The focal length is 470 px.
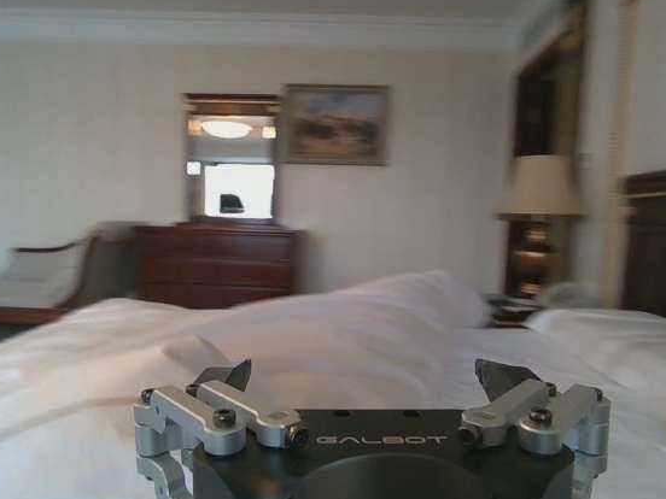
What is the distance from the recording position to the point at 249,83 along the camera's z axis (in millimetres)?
3662

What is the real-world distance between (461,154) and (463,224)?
537mm

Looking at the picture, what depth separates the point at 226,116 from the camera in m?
3.628

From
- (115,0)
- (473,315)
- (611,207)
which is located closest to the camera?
(473,315)

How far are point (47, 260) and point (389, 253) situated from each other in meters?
2.652

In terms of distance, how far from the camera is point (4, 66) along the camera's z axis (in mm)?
3735

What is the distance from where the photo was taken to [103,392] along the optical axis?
0.381m

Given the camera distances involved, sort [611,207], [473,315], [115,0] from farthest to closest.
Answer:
[115,0] → [611,207] → [473,315]

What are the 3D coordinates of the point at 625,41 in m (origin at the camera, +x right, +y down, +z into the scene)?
(1.285, -0.916, 2.055)

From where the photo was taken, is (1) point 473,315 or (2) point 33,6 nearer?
(1) point 473,315

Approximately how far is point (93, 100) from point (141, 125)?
426 mm

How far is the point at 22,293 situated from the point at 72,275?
0.393 meters

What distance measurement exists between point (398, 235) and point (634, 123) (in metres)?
1.936

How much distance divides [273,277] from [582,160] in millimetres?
2008

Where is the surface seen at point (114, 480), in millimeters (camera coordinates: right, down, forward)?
(-135, 143, 289)

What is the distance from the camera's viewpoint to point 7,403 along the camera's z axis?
1.353 ft

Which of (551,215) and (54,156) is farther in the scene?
(54,156)

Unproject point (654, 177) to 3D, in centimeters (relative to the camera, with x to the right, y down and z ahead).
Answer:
(116.9, -26.2, 168.9)

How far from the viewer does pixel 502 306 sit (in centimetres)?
212.7

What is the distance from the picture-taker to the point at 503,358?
1.422 metres

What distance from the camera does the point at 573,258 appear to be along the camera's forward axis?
244.2 centimetres

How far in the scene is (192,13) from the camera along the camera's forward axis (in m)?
3.614

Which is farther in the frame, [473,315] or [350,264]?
[350,264]
